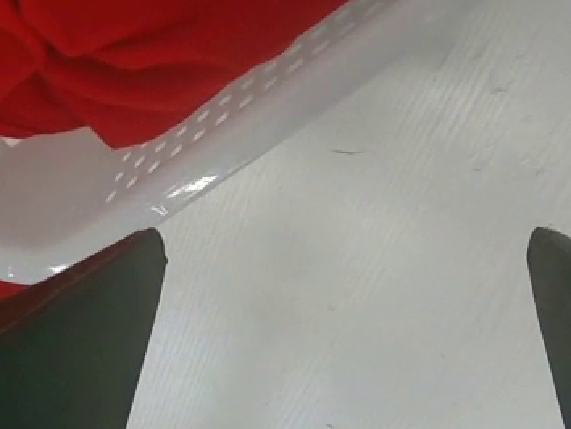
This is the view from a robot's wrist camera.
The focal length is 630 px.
is the spot at [339, 7] closer than 10 cm to the camera
no

is the spot at [565, 189] closer than 10 cm to the camera
no

is the spot at [471, 302] closer than 50 cm to the camera
yes

is the spot at [345, 315] closer than 70 cm to the camera
yes

is the spot at [116, 145] closer than 11 cm to the camera
no

is the spot at [513, 420] closer than 60 cm to the camera
yes

Where along the depth axis is the spot at [258, 323], counting from the camera? Use centimeters. Just the number.
34.7

